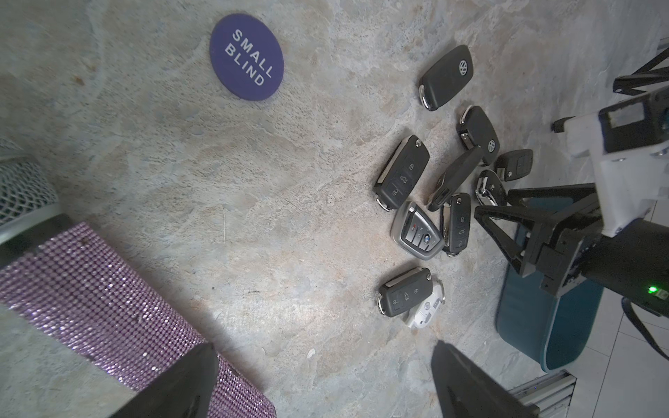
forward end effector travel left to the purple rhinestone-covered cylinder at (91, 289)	2 centimeters
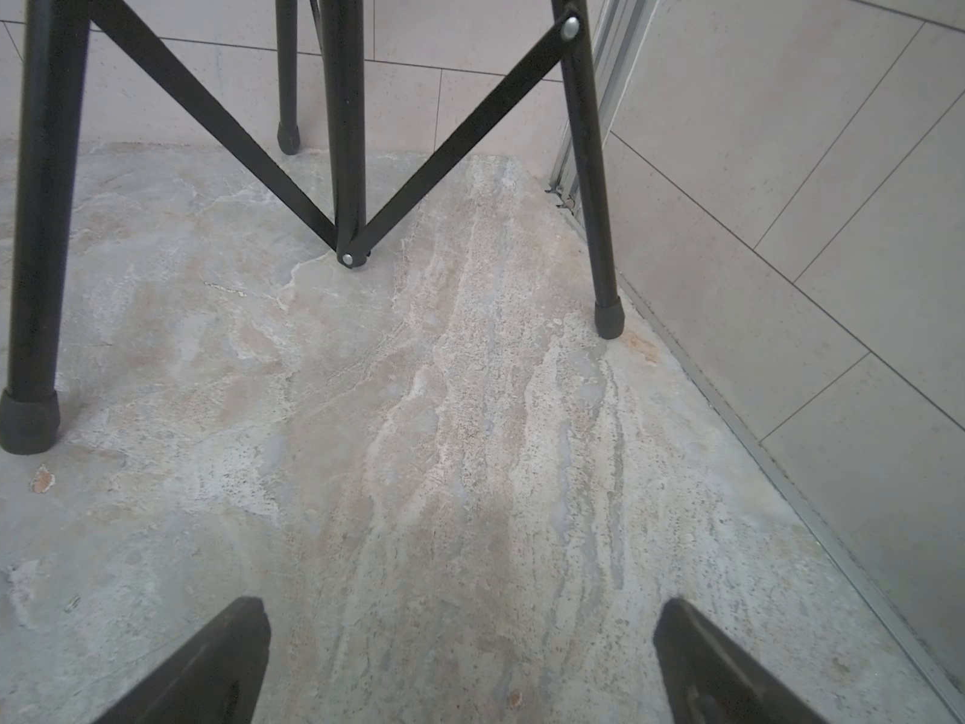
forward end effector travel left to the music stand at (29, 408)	7 centimeters
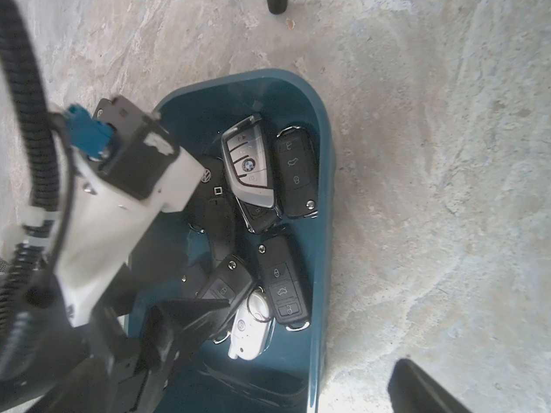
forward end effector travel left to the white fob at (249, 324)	12 centimeters
